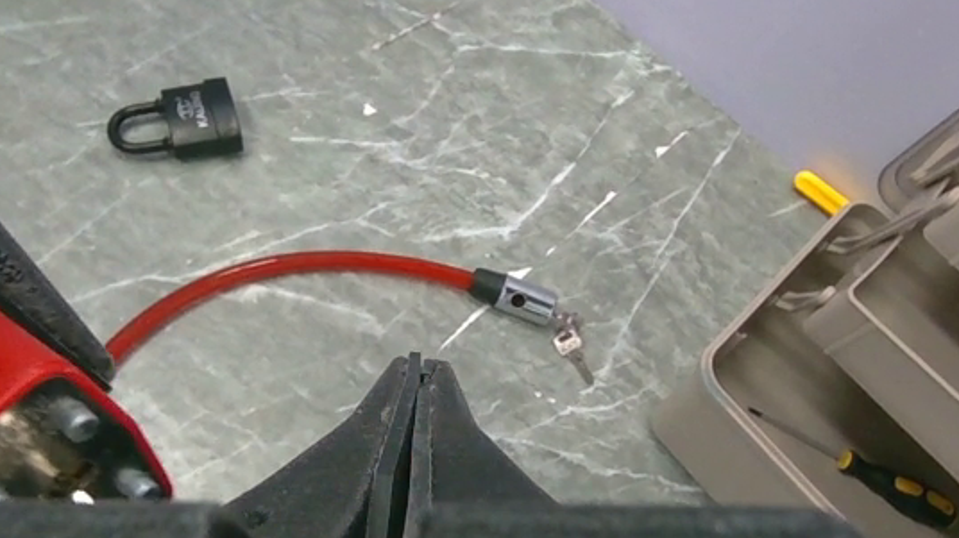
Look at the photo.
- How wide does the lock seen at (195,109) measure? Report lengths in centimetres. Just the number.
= 5.0
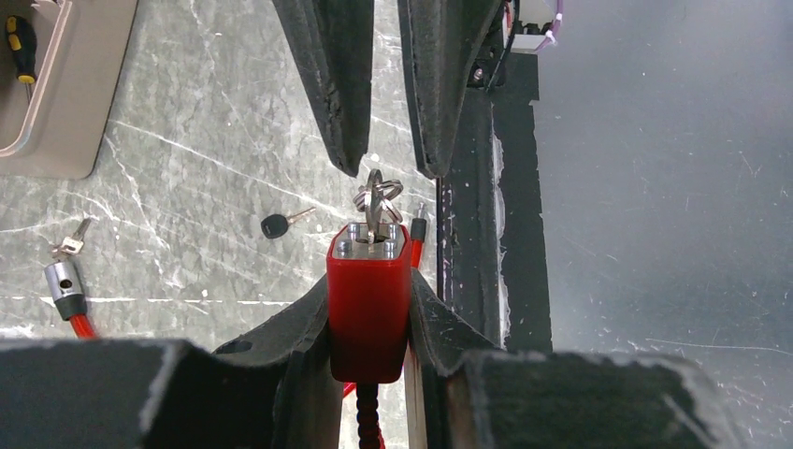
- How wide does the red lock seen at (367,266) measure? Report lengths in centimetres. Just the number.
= 1.8
